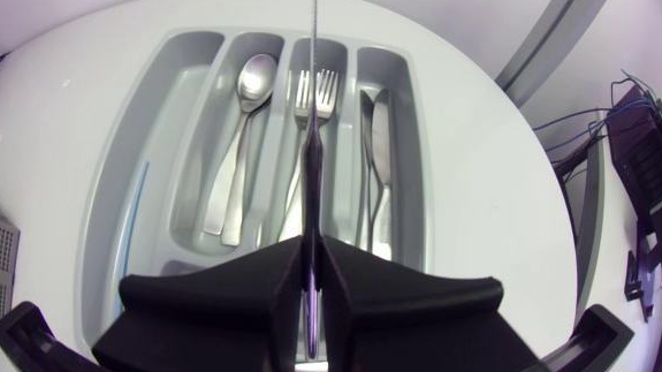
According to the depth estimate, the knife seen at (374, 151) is 253 millimeters from the camera.
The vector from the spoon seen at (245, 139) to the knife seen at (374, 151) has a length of 126 millimeters.
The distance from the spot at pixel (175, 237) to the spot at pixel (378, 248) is 161 millimeters.
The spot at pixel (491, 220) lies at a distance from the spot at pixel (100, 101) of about 514 millimeters.
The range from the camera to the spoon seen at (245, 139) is 238 millimeters.
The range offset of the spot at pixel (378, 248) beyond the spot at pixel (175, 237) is 56 millimeters.
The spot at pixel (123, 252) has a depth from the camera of 179 millimeters.
